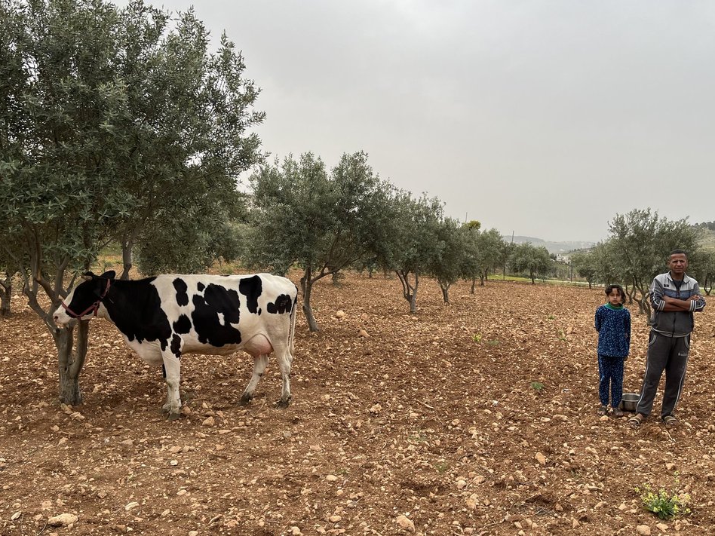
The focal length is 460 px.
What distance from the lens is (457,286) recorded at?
189 ft

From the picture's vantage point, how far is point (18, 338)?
616 inches

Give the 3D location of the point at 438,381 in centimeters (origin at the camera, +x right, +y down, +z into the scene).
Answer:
(214, 297, 1198)

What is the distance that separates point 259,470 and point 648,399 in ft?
24.1

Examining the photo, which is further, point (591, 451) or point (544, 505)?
point (591, 451)

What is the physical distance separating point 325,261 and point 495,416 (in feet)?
33.7

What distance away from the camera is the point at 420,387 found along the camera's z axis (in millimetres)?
11445

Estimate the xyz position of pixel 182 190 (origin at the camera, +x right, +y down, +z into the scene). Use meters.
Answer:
(-3.51, -1.56, 9.36)

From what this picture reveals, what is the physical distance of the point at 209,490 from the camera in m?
6.31

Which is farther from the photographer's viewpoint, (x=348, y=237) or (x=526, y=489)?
(x=348, y=237)

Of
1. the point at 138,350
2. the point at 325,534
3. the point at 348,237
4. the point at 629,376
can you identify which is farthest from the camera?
the point at 348,237

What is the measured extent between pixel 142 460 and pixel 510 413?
6925 mm

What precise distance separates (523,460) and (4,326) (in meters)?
19.4

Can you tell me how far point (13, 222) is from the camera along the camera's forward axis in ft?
24.6

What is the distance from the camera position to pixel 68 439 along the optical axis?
25.6 feet

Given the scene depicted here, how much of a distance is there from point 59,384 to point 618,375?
11445 millimetres

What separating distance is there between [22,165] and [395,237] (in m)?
12.5

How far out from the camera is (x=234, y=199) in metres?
10.6

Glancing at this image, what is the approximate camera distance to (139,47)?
8.49 m

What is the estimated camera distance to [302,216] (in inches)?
636

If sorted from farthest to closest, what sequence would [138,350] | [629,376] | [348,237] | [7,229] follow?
[348,237] > [629,376] > [138,350] > [7,229]

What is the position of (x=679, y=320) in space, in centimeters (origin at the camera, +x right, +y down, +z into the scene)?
(602, 97, 833)
